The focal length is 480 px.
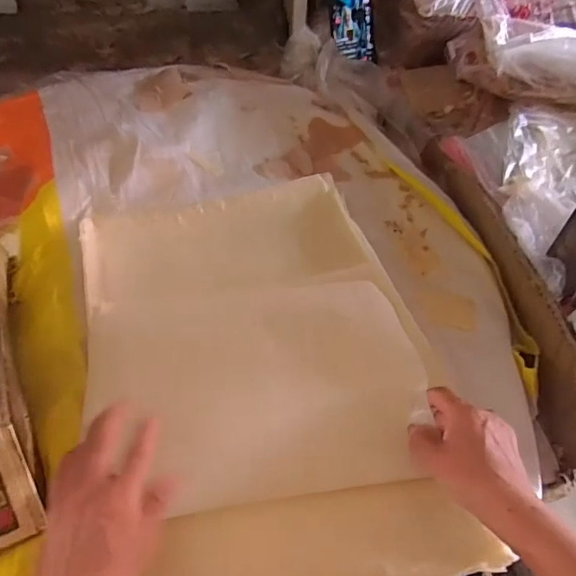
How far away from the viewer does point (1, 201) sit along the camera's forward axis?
2.102ft

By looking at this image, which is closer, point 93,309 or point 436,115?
point 93,309

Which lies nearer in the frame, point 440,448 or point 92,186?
point 440,448

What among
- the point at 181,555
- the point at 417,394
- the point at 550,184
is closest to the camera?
the point at 181,555

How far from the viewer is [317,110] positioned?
824mm

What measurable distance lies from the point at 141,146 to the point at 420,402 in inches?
20.30

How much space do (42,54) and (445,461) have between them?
3.447 feet

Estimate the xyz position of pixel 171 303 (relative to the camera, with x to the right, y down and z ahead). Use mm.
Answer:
(-129, 18, 529)

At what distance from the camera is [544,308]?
0.498m

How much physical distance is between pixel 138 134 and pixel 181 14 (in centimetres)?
55.5

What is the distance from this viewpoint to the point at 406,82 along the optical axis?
2.718ft

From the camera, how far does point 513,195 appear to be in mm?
582

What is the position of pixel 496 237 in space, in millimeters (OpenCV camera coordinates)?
(250, -61, 585)

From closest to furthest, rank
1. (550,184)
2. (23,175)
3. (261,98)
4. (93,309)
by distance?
(93,309)
(550,184)
(23,175)
(261,98)

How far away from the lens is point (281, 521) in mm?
389

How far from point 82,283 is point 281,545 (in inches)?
13.61

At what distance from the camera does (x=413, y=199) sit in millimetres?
701

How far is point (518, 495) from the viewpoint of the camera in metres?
0.344

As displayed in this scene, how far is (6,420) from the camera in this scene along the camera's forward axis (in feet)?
1.317

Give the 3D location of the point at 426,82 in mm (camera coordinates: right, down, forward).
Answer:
(231, -343, 812)

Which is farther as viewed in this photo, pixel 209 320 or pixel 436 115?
pixel 436 115

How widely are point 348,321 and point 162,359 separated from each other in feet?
0.633

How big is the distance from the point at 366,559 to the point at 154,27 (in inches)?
42.48
